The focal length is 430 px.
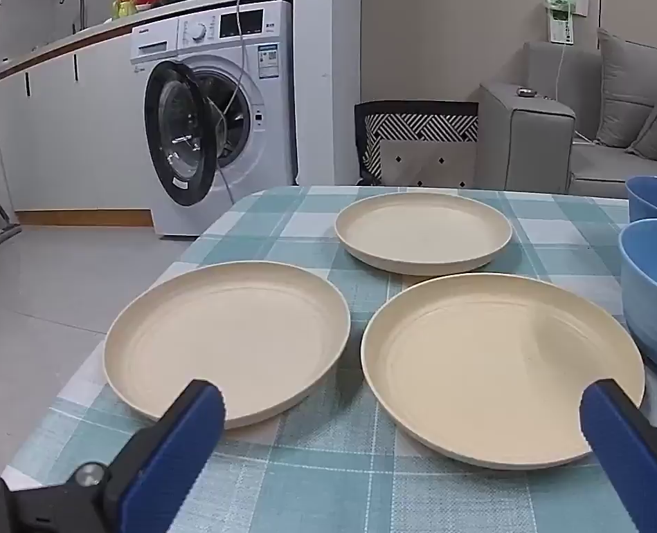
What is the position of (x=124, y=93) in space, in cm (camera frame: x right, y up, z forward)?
(-85.6, 67.9, 148.4)

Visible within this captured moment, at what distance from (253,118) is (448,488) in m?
1.33

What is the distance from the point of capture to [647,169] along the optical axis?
1043 millimetres

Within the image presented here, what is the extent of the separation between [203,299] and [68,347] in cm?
98.4

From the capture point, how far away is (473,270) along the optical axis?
410mm

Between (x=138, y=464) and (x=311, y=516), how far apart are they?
0.16 m

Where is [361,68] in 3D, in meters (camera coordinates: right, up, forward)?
(0.118, 0.865, 1.718)

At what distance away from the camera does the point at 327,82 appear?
1.27 metres

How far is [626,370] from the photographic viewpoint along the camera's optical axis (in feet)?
0.76

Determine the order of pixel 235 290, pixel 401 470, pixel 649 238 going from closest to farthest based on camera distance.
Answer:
pixel 401 470 < pixel 649 238 < pixel 235 290

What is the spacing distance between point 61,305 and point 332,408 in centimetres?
137.6

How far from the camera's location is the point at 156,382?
0.963 ft

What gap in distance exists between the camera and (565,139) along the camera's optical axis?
0.95 metres

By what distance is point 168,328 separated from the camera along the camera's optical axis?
348 mm

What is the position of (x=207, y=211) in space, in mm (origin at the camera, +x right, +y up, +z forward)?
(-456, 201, 1535)

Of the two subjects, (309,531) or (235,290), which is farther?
(235,290)

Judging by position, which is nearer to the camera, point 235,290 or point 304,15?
point 235,290

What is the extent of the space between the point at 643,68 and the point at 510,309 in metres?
1.48

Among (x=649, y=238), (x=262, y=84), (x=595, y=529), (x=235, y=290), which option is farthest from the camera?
(x=262, y=84)

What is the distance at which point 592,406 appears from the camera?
9.0 cm

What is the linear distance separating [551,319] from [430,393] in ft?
0.44

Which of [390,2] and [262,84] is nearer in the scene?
[262,84]

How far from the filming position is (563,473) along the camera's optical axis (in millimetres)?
196
